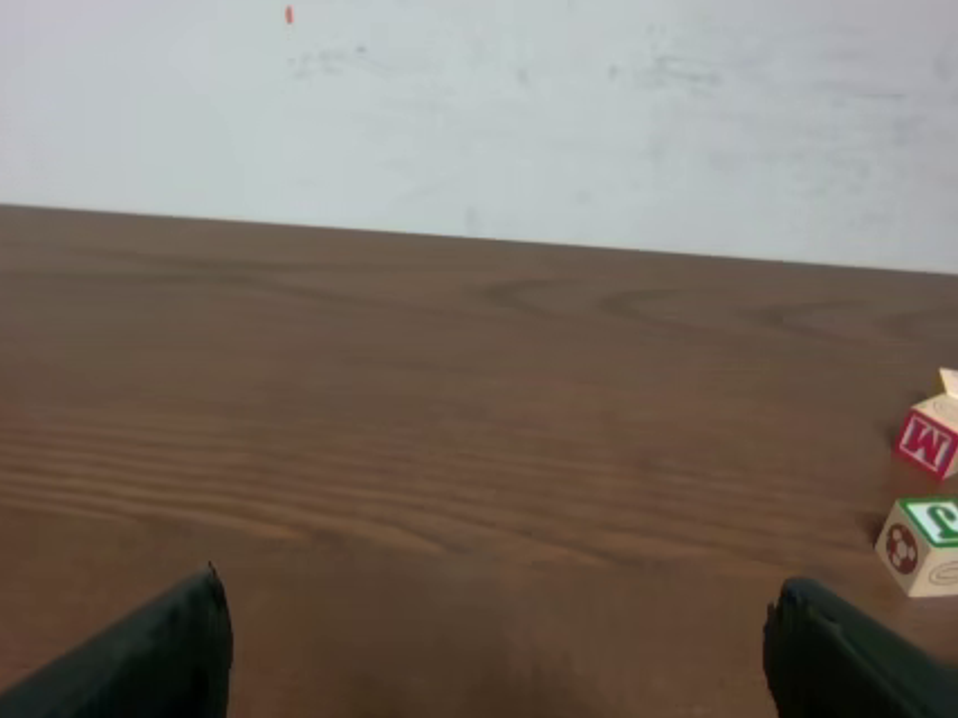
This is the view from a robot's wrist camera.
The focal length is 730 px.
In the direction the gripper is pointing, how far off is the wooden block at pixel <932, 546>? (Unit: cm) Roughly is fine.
16 centimetres.
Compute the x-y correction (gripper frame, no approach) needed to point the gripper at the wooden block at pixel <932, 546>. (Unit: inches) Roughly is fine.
7 inches to the right, then 5 inches down.
